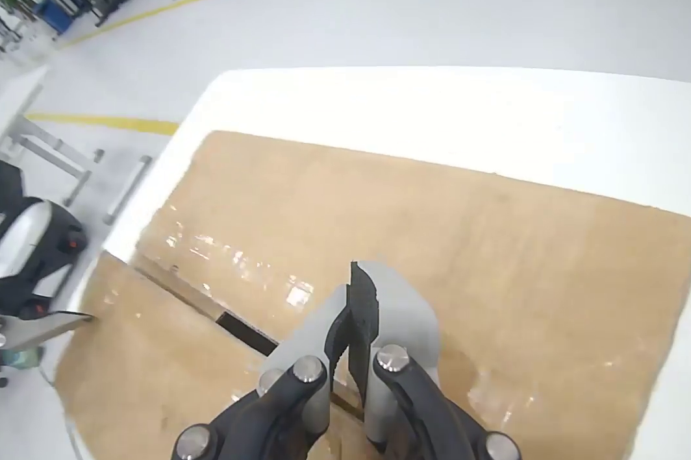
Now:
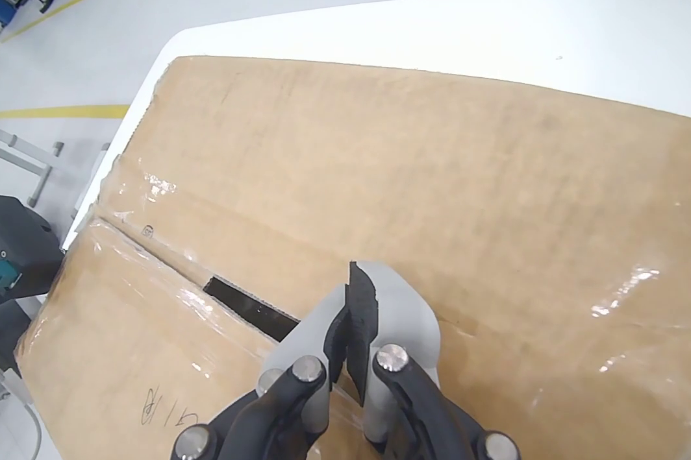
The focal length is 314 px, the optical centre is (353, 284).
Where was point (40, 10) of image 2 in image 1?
[95, 24]
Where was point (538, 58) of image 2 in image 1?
[542, 129]
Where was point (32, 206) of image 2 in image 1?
[67, 206]
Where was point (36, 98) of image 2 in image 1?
[83, 105]
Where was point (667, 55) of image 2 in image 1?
[661, 135]
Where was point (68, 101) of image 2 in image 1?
[113, 112]
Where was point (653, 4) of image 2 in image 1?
[653, 86]
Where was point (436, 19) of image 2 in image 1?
[455, 85]
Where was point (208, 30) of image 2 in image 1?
[253, 72]
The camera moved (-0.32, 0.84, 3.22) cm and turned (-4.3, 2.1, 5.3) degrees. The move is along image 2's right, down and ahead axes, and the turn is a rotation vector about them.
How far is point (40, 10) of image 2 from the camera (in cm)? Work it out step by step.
Same point in image 1: (95, 24)
Lens distortion: too large to triangulate
Depth: about 324.8 cm
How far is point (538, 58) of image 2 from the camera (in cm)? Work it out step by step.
Same point in image 1: (542, 129)
Lens distortion: too large to triangulate
Depth: about 26.7 cm
